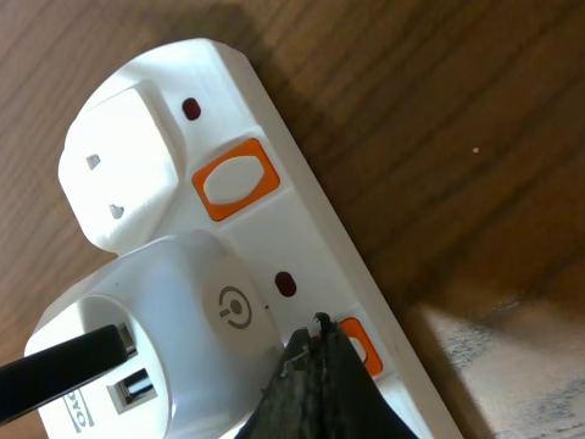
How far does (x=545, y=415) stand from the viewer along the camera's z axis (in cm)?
10.5

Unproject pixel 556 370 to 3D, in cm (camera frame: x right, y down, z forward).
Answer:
(7.0, 4.0, 10.3)

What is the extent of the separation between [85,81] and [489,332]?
0.181 meters

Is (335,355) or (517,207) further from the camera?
(517,207)

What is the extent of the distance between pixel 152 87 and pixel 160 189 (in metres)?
0.031

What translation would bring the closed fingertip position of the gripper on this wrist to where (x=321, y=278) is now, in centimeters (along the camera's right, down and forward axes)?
(0.5, -1.8, 1.3)

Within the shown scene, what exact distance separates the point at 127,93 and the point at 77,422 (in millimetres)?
90

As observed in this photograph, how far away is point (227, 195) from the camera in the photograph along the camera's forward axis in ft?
0.371

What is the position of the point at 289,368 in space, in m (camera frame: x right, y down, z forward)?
(0.000, 0.028, 0.074)

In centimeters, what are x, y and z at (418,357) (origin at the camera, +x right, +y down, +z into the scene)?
(3.9, 4.2, 11.9)

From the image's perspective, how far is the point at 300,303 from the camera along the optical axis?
0.108 meters

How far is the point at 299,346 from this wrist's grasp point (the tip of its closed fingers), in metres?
0.014

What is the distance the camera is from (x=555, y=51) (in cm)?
9.4

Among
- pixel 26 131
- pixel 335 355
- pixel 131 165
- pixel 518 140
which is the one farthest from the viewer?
pixel 26 131

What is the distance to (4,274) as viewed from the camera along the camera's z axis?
22.2cm

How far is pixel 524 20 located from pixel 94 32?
15.9 centimetres

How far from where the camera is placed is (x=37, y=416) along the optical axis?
22.6 cm

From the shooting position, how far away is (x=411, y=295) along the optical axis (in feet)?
0.387

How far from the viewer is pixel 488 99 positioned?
0.334ft

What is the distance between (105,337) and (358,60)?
3.86 inches

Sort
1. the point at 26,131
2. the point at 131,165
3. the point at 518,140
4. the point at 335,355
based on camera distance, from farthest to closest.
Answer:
the point at 26,131 → the point at 131,165 → the point at 518,140 → the point at 335,355

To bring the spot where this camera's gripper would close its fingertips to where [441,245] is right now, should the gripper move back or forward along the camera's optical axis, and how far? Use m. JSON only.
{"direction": "forward", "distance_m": 0.017}

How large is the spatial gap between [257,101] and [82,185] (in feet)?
0.212

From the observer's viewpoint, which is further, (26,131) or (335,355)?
(26,131)

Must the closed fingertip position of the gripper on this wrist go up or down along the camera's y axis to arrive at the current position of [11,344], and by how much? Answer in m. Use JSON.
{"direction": "down", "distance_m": 0.037}

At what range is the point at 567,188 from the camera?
0.316 ft

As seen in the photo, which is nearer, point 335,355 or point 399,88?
point 335,355
